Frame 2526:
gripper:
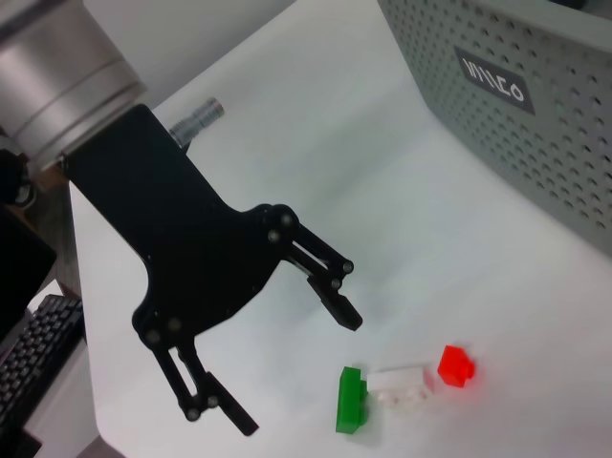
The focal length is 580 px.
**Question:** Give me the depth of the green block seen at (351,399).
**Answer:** About 0.308 metres.

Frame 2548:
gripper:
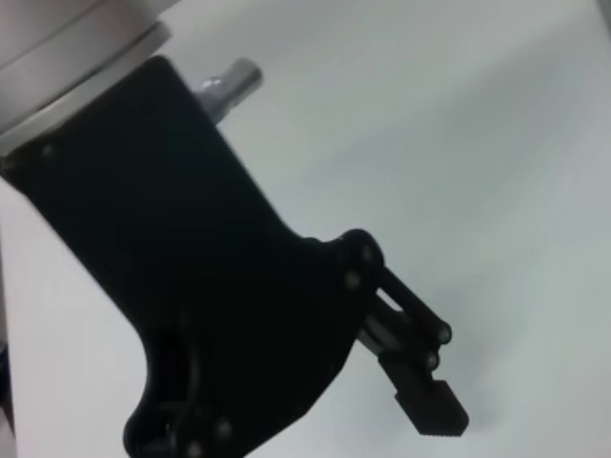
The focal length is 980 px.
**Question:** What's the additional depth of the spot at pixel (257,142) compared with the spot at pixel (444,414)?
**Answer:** About 0.223 metres.

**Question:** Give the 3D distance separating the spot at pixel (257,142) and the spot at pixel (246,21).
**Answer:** About 0.129 metres.

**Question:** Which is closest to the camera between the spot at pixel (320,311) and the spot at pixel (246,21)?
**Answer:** The spot at pixel (320,311).

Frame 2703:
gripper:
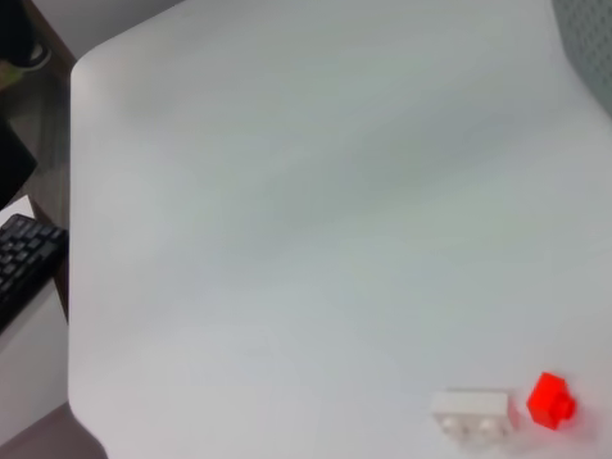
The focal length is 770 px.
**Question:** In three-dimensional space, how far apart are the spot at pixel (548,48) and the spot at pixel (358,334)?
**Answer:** About 0.209 metres.

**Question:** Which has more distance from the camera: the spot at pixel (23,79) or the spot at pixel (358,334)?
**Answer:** The spot at pixel (23,79).

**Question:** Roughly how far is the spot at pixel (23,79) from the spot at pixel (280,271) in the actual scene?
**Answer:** About 2.359 metres.

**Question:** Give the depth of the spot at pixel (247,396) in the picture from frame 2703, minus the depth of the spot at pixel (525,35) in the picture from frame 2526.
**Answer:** 0.158 metres.

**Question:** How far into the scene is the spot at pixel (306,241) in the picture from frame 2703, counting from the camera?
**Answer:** About 0.430 metres.

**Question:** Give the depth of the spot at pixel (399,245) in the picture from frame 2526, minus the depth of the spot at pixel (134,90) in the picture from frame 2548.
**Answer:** 0.143 metres.

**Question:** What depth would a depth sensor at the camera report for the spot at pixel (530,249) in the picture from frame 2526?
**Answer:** About 0.325 metres.

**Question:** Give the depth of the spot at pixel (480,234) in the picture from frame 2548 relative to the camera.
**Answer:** About 0.402 metres.

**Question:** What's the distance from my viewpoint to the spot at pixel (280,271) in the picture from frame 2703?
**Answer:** About 0.424 metres.

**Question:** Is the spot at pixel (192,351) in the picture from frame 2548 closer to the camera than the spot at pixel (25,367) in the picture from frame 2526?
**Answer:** Yep.

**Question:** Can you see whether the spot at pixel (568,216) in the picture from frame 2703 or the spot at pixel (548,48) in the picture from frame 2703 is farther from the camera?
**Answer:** The spot at pixel (548,48) in the picture from frame 2703.

